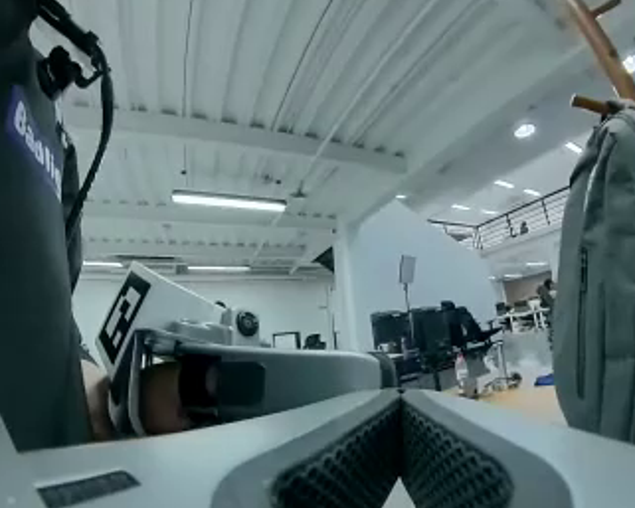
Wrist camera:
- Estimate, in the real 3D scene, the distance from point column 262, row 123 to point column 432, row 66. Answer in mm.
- 1468 millimetres
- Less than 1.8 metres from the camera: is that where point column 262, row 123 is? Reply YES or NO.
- NO
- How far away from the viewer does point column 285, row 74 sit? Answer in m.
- 2.001 metres
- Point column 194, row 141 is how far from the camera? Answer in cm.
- 239.6 centimetres
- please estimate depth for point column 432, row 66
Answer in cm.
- 188.2 centimetres
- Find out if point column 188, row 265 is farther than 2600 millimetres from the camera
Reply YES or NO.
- YES
